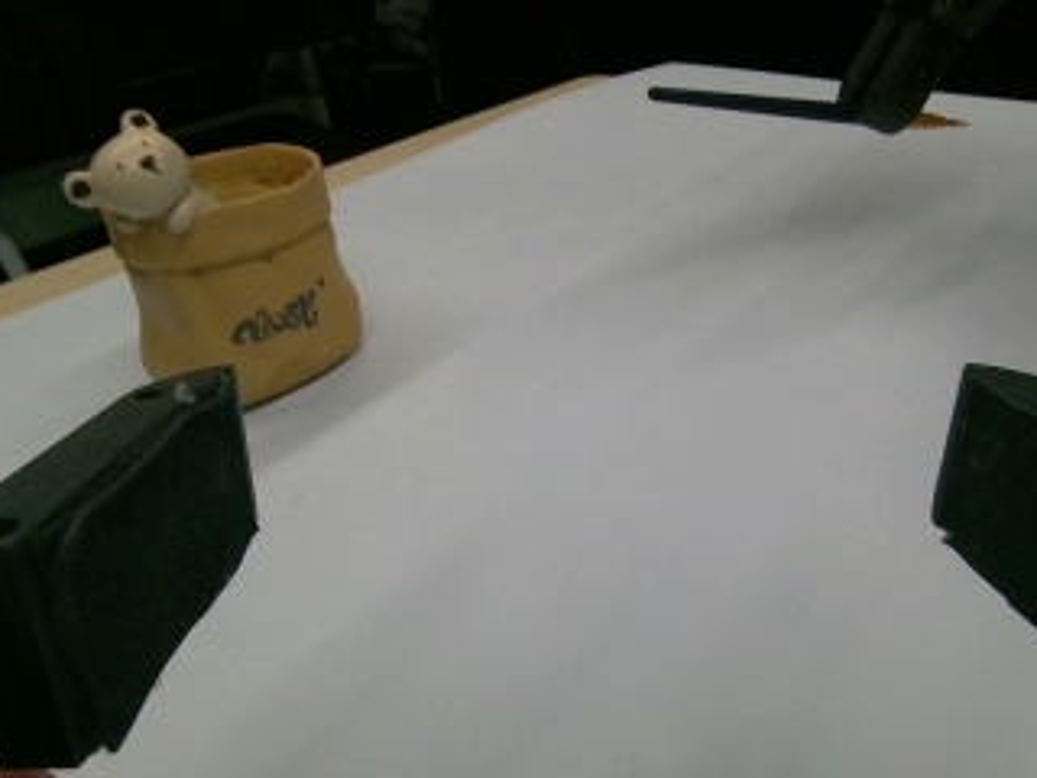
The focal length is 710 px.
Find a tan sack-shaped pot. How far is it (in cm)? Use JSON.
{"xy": [244, 296], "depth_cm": 24.5}
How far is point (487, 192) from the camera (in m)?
0.431
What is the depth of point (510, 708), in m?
0.166
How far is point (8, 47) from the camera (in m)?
1.336
